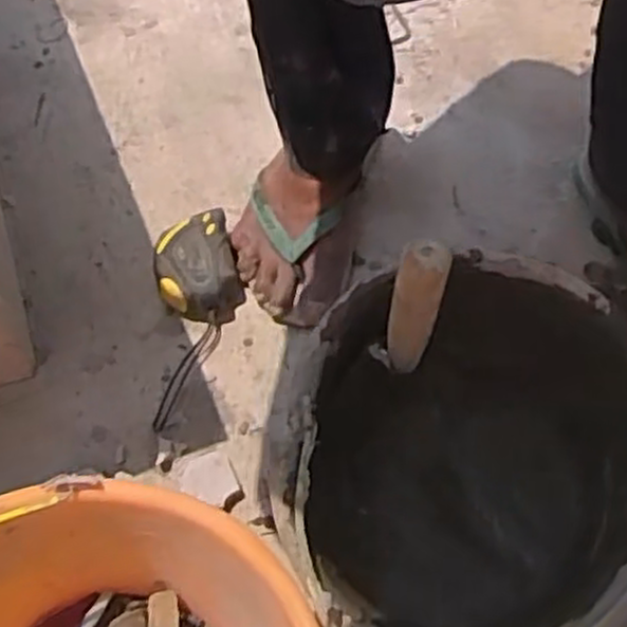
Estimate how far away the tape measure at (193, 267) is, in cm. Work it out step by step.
Endpoints: (192, 215), (220, 325)
Physical size ≈ 11.1 cm
Size in pixels = √((220 - 192)² + (325 - 215)²) = 114 px
Focal length ≈ 820 px
Depth = focal length × physical size / size in pixels = 820 × 11.1 / 114 = 79.8 cm
